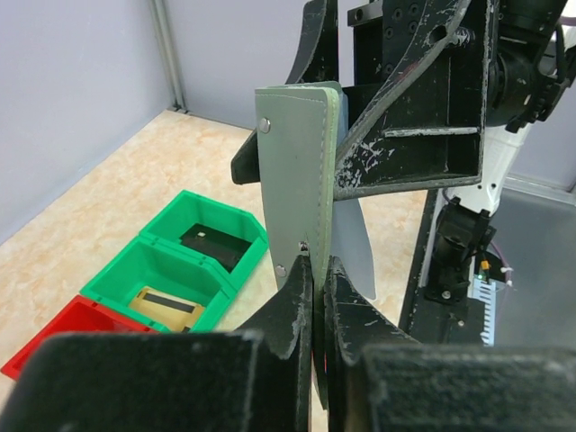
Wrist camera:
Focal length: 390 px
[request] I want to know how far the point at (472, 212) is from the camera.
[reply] Estimated at 568 mm.
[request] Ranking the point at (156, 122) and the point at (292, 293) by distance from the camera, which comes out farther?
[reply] The point at (156, 122) is the farther one.
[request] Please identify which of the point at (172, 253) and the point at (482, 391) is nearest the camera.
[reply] It's the point at (482, 391).
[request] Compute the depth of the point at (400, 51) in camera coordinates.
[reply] Depth: 195 mm.
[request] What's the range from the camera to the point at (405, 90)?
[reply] I'd estimate 155 mm.
